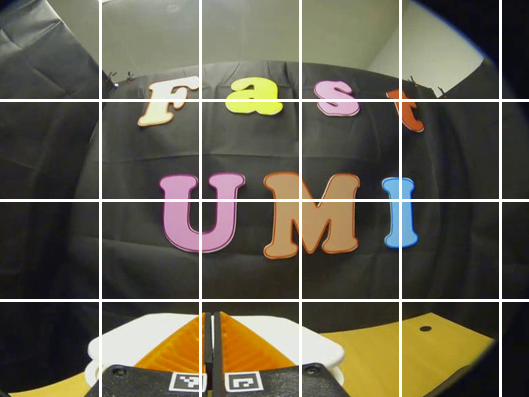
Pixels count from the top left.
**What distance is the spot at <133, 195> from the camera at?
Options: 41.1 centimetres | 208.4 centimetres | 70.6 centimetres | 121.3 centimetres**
70.6 centimetres

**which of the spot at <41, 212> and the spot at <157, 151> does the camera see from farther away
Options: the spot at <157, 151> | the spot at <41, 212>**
the spot at <157, 151>

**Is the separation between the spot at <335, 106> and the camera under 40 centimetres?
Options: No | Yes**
No

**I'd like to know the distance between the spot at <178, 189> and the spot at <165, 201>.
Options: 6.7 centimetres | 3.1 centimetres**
6.7 centimetres

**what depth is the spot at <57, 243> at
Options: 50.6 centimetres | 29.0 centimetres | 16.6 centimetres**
50.6 centimetres

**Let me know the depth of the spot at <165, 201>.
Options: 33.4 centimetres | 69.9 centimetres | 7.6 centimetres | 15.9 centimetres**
69.9 centimetres

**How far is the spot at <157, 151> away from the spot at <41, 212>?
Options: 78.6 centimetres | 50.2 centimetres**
50.2 centimetres

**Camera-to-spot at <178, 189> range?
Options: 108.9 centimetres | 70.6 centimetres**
70.6 centimetres

